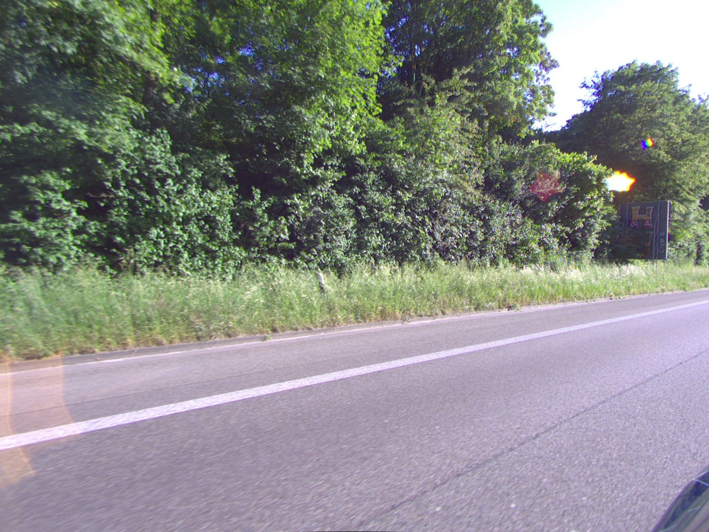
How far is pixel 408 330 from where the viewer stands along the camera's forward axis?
9516 mm

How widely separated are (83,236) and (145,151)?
231cm

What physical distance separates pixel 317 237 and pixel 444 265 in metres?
5.74

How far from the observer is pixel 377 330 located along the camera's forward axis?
938 cm

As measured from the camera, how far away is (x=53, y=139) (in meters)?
8.99

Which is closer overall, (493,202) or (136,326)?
(136,326)

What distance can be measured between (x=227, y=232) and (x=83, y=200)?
3541 millimetres

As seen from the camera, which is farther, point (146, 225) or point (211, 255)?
point (211, 255)

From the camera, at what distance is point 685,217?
1635 inches

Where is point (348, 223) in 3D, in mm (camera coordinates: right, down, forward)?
(-181, -1335, 14394)

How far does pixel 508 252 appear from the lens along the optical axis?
21.3 metres

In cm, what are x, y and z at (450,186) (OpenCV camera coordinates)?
(410, -325, 1872)

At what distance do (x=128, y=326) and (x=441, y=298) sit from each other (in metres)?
8.09

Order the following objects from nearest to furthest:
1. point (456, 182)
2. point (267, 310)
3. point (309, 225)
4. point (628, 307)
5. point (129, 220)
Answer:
1. point (267, 310)
2. point (129, 220)
3. point (309, 225)
4. point (628, 307)
5. point (456, 182)

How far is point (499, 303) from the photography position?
14022mm

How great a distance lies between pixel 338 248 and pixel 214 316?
661 centimetres

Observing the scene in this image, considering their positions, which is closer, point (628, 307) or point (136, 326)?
point (136, 326)

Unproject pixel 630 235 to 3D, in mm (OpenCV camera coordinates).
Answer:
(19444, -2089, 30995)

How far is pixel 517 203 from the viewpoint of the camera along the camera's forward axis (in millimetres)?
21342

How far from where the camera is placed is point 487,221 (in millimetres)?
19603

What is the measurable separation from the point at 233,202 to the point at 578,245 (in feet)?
77.8

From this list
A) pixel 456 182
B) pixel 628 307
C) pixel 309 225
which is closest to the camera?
pixel 309 225

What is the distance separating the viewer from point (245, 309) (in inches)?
349
